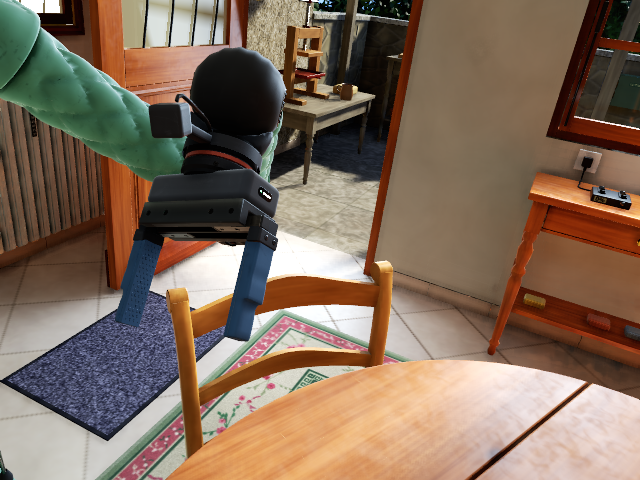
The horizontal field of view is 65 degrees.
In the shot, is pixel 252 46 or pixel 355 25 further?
pixel 355 25

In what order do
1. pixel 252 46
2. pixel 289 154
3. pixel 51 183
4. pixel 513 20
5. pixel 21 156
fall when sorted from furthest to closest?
1. pixel 289 154
2. pixel 252 46
3. pixel 51 183
4. pixel 21 156
5. pixel 513 20

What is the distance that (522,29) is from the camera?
1.99 m

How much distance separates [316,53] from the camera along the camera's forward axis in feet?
12.47

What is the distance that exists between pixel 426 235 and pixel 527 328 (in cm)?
64.7

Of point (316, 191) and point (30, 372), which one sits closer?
point (30, 372)

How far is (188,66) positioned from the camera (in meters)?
2.25

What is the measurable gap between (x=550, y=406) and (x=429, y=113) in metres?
1.65

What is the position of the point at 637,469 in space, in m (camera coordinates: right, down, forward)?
(0.471, 0.341, 0.751)

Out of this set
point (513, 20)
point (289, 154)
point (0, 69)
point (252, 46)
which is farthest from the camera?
point (289, 154)

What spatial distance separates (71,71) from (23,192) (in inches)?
71.38

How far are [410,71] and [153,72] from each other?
1.10 m

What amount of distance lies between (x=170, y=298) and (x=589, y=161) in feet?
6.03

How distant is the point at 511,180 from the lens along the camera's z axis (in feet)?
7.25

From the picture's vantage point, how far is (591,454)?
76.7cm

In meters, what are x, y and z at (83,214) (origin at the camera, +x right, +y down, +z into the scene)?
(-1.200, -0.129, 2.568)

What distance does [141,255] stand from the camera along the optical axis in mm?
444

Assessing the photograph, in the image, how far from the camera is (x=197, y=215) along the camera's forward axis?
409 mm

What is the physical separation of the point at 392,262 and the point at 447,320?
0.41 meters

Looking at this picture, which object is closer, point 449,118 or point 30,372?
point 30,372

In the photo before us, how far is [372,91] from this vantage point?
5.68 m

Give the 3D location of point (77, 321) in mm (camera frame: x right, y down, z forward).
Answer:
(-994, 334, 2075)

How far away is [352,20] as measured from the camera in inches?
189.18
